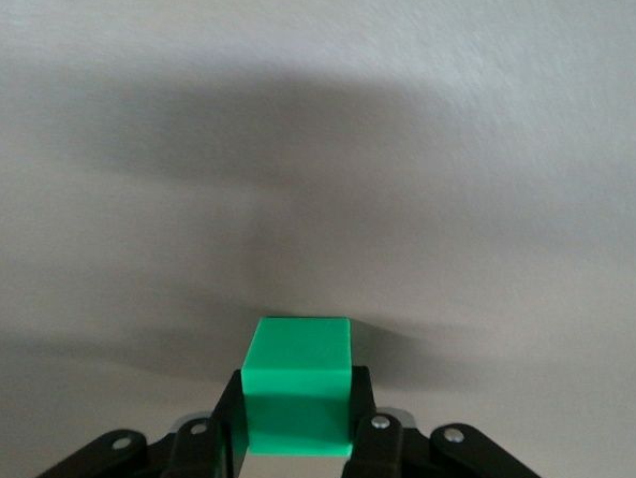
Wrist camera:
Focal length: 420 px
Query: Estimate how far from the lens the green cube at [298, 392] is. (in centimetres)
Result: The green cube at [298, 392] sits about 13.3 centimetres away.
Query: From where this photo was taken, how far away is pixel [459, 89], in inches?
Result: About 5.2 inches from the camera.
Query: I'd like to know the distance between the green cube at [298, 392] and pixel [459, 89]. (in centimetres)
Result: Looks like 11.0 centimetres.
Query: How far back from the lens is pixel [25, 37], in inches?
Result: Somewhere near 5.5 inches.
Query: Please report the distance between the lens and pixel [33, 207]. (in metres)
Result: About 0.160 metres from the camera.
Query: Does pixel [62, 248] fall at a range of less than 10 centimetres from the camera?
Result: no
